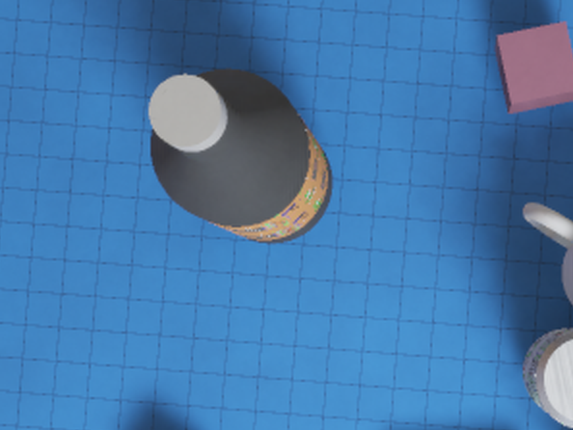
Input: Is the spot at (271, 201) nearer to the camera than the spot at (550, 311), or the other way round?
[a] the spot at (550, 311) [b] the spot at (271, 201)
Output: b
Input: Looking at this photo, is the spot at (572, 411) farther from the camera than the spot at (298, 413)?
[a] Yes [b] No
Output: b
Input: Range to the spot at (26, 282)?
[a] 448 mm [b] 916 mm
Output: b
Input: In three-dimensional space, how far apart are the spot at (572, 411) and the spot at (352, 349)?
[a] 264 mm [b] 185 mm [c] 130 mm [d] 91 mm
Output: b
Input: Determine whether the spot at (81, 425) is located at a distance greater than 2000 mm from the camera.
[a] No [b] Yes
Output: a
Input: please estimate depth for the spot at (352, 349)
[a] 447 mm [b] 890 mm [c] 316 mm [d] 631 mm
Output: b
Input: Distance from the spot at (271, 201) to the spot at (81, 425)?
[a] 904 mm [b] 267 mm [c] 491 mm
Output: b
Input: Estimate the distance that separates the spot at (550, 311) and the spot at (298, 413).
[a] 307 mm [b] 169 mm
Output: b
